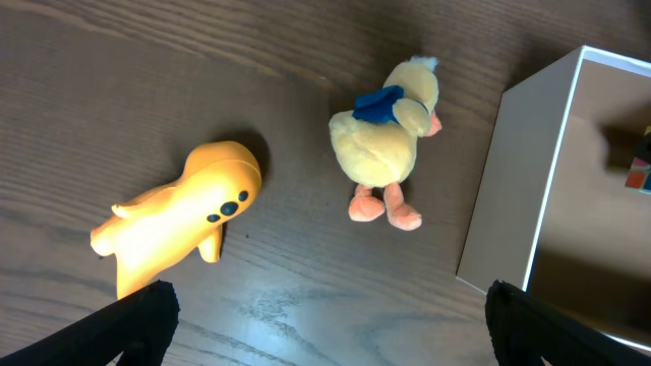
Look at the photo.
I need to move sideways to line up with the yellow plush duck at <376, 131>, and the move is 3.8 cm right.
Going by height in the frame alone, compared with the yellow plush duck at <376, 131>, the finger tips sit lower.
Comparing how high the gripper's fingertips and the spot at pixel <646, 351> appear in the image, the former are higher.
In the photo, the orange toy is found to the left of the gripper.
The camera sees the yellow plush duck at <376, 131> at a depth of 25.6 cm.
